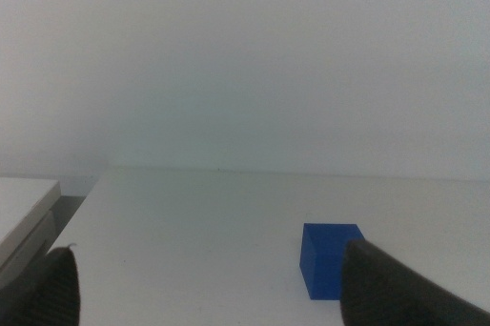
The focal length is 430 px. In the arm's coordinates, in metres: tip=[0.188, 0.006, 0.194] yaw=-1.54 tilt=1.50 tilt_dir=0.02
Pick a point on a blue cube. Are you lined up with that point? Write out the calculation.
Blue cube: at (325, 238)
Going straight down, the gripper lands: below the image
Gap right in the image ~ 0.122 m
Gap up in the image ~ 0.236 m
Image right, in the arm's axes = (cos(yaw), sin(yaw)) = (cos(-1.54), sin(-1.54)) = (0.031, -1.000)
Image up, in the arm's axes = (-sin(yaw), cos(yaw)) = (1.000, 0.031)
Move = gap right * image right + gap up * image up = 0.122 * (0.031, -1.000) + 0.236 * (1.000, 0.031) = (0.240, -0.115) m
Target = tip + move = (0.188, 0.006) + (0.240, -0.115) = (0.428, -0.109) m
Distance to move = sqrt(0.240**2 + (-0.115)**2) = 0.266 m
Lined up (within 0.02 m)? 0.266 >= 0.02, so no
